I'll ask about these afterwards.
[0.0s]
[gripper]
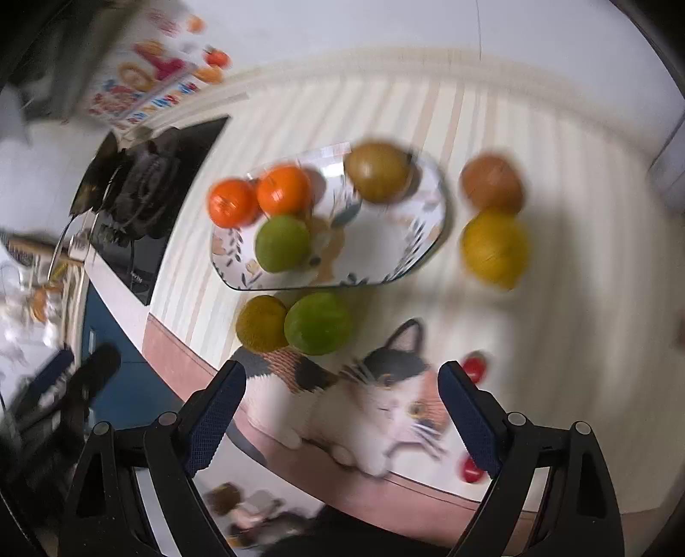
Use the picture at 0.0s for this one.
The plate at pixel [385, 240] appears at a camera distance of 0.25 meters.
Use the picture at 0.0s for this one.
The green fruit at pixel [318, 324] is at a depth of 0.21 meters.
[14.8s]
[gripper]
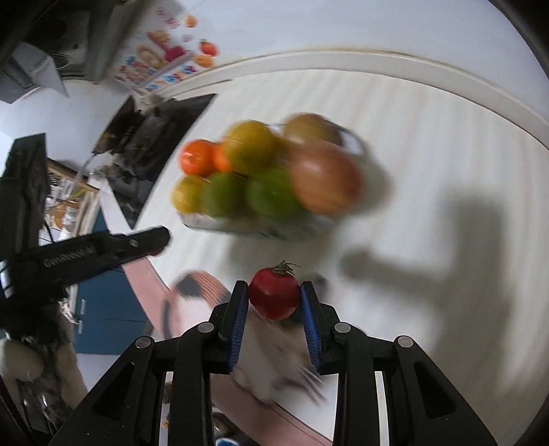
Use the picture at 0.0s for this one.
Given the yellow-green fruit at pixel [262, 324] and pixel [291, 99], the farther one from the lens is pixel [291, 99].
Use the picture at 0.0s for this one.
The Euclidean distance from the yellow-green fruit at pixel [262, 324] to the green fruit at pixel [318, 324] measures 0.06 meters.
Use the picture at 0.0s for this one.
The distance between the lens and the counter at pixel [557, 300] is 0.19 meters.
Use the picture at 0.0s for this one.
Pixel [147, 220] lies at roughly 0.43 meters from the camera.
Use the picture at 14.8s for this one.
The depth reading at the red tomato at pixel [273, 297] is 0.12 meters.
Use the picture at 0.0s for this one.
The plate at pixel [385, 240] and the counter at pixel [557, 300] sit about 0.18 meters from each other.
